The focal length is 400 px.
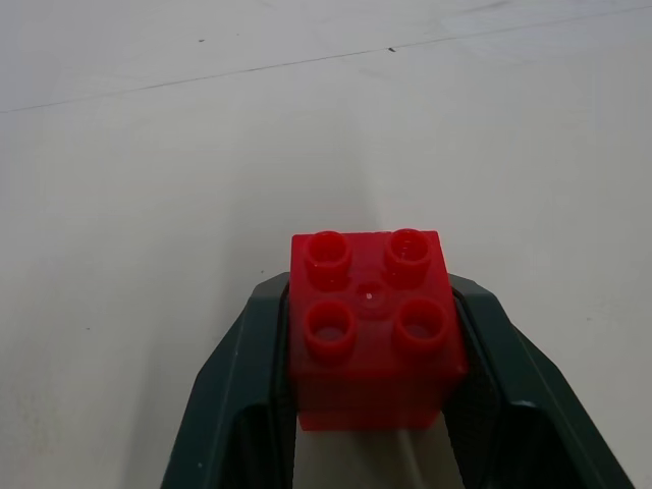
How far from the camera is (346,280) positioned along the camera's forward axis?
0.245 feet

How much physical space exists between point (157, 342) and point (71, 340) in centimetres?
2.4

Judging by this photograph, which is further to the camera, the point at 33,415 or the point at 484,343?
the point at 33,415

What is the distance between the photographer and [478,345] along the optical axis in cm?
6.4

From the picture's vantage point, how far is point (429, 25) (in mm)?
202

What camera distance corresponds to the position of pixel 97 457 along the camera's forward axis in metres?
0.090

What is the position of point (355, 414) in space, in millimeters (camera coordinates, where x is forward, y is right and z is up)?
(79, 7, -34)

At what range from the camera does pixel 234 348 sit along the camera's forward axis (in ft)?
0.210

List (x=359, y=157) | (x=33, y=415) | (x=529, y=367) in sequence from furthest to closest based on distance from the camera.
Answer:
(x=359, y=157)
(x=33, y=415)
(x=529, y=367)

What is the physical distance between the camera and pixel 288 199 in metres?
0.135

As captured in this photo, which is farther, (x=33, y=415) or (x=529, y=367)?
(x=33, y=415)

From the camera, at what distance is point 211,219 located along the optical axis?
5.13 inches

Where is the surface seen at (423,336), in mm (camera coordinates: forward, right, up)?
(69, 17, -16)

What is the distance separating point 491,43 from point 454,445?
0.184m

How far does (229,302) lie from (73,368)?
4.3cm

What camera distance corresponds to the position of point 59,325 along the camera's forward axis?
0.110 meters

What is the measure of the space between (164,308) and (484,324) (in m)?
0.084

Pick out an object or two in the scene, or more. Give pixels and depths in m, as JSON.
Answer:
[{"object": "red cube", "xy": [369, 315], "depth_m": 0.071}]
